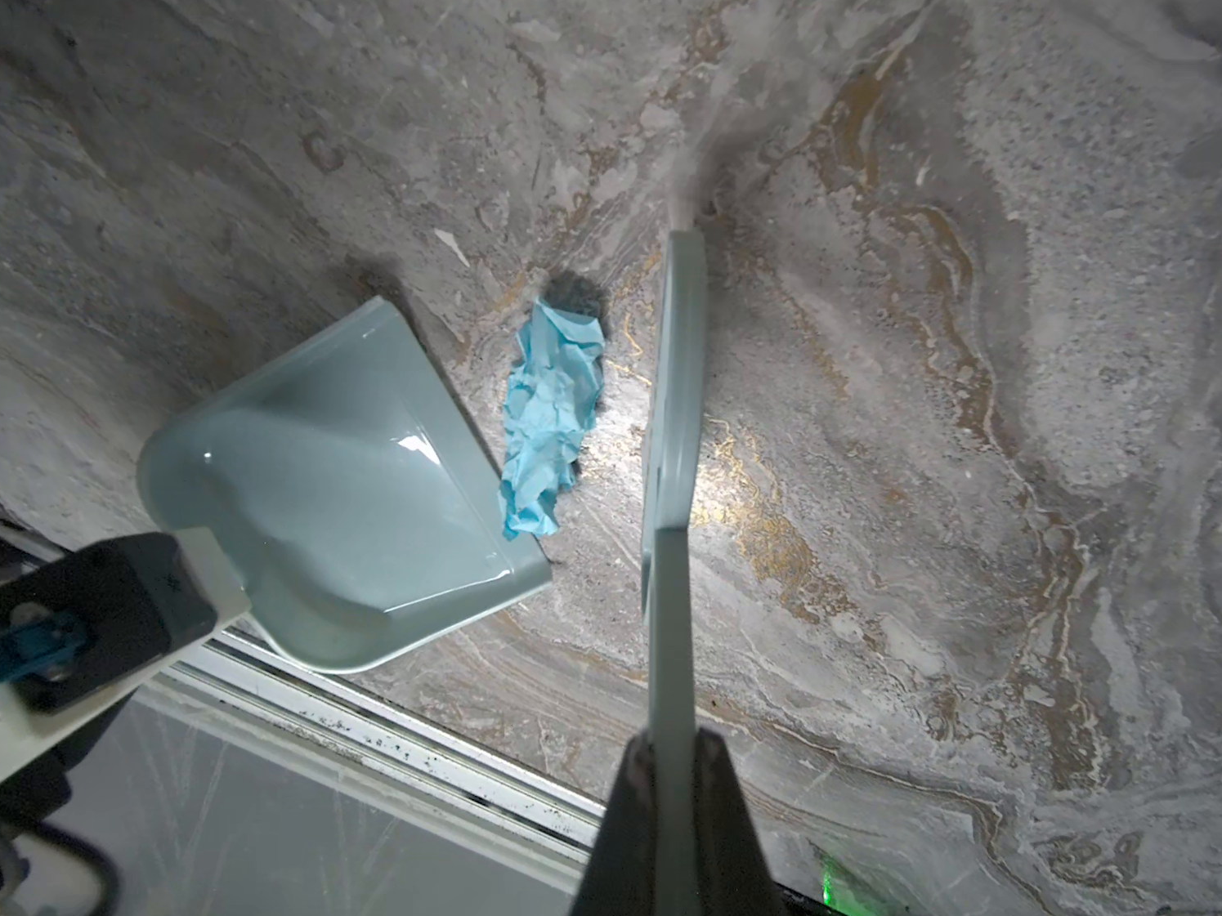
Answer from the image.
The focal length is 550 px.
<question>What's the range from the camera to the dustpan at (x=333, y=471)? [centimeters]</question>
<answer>23.9 cm</answer>
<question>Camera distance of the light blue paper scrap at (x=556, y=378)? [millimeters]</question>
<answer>203 mm</answer>
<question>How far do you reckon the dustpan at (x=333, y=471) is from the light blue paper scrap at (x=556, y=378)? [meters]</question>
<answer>0.116 m</answer>
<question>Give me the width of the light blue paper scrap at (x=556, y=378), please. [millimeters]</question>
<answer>33 mm</answer>
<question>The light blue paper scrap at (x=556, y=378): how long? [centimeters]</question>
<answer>8.3 cm</answer>
